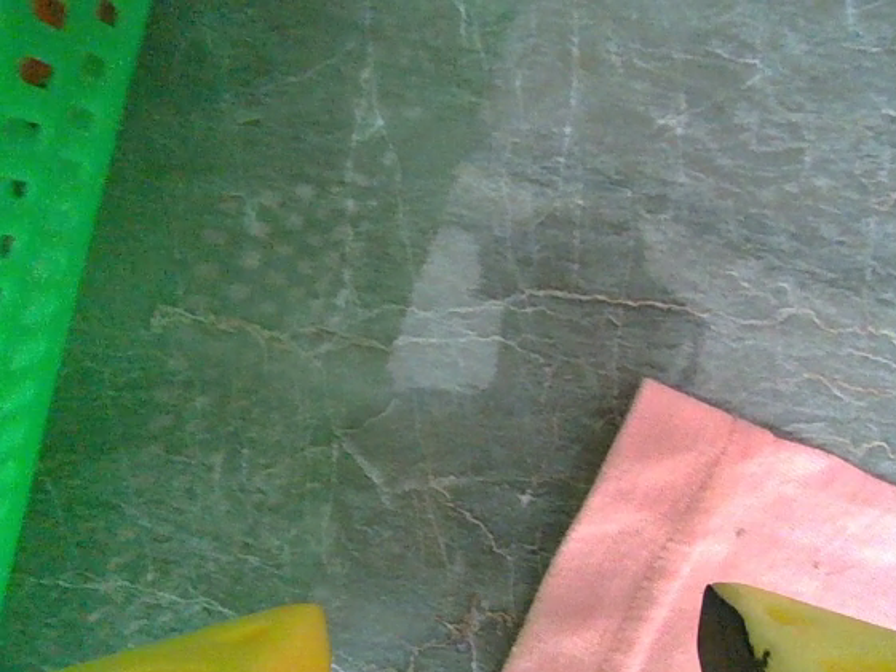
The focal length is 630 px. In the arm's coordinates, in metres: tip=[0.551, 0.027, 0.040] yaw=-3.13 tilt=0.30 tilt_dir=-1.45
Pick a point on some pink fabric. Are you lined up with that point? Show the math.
Pink fabric: at (705, 498)
Where the gripper would land: (516, 556)
Error right in the image: about 0.033 m
Error up in the image: about 0.011 m
Image right, in the arm's axes = (cos(yaw), sin(yaw)) = (cos(-3.13), sin(-3.13)) = (-1.000, -0.012)
Image up, in the arm's axes = (-sin(yaw), cos(yaw)) = (0.012, -1.000)
Move = error right * image right + error up * image up = 0.033 * (-1.000, -0.012) + 0.011 * (0.012, -1.000) = (-0.033, -0.011) m
Goal = tip + move = (0.551, 0.027) + (-0.033, -0.011) = (0.518, 0.016) m
Length of the move = sqrt((-0.033)^2 + (-0.011)^2) = 0.035 m
Lined up (within 0.02 m)? 0.035 >= 0.02, so no
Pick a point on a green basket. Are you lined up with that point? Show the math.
Green basket: at (69, 51)
Where the gripper would land: (516, 556)
Error right in the image: about -0.057 m
Error up in the image: about 0.081 m
Image right, in the arm's axes = (cos(yaw), sin(yaw)) = (cos(-3.13), sin(-3.13)) = (-1.000, -0.012)
Image up, in the arm's axes = (-sin(yaw), cos(yaw)) = (0.012, -1.000)
Move = error right * image right + error up * image up = -0.057 * (-1.000, -0.012) + 0.081 * (0.012, -1.000) = (0.058, -0.080) m
Goal = tip + move = (0.551, 0.027) + (0.058, -0.080) = (0.609, -0.053) m
Length of the move = sqrt(0.058^2 + (-0.080)^2) = 0.099 m
Lined up (within 0.02 m)? 0.099 >= 0.02, so no
